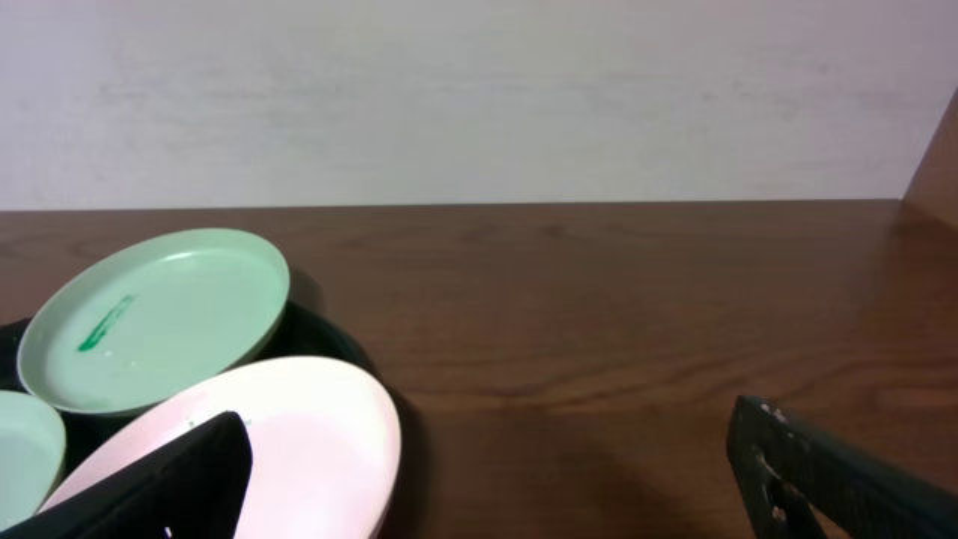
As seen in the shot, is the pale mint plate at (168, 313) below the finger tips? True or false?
false
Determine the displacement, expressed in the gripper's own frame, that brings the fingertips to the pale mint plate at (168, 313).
left: 24.5cm, then down: 12.1cm, then forward: 25.9cm
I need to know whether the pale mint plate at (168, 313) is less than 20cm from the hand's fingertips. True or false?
false
